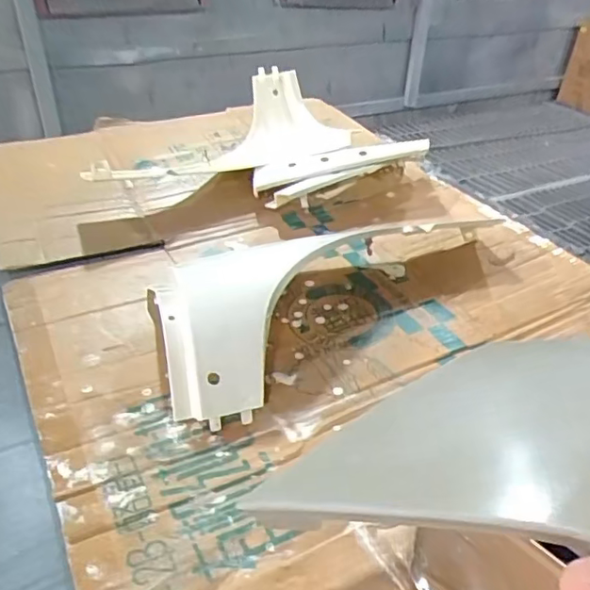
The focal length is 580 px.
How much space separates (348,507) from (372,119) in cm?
242.6

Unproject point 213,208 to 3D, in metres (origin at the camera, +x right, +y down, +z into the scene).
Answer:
(-0.106, -0.113, 0.758)

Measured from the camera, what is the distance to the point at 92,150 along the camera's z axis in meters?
0.841

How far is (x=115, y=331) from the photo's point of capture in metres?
0.552

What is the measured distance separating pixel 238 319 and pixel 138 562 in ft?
0.651

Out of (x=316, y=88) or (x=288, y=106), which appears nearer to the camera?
(x=288, y=106)

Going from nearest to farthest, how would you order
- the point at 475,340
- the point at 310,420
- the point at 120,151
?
1. the point at 310,420
2. the point at 475,340
3. the point at 120,151

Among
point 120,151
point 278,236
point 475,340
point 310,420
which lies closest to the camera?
point 310,420

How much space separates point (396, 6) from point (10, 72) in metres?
1.440

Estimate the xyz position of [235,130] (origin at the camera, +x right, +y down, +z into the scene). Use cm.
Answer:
(-9.7, -26.5, 93.7)

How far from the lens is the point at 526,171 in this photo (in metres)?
2.300

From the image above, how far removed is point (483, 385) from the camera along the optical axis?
15.16 inches

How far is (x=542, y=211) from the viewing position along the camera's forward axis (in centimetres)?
203.5

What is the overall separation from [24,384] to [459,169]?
2.084m

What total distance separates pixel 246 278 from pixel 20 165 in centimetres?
45.5

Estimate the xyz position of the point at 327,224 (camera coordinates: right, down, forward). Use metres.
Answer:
(0.041, -0.090, 0.742)

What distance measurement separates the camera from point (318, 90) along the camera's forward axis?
242.1 cm

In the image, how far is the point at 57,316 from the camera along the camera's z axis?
1.852ft

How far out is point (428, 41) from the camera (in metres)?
2.439

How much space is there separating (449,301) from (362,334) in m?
0.113

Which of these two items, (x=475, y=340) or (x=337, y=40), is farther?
(x=337, y=40)

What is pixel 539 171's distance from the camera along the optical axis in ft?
7.485

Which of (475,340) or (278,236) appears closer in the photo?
(475,340)
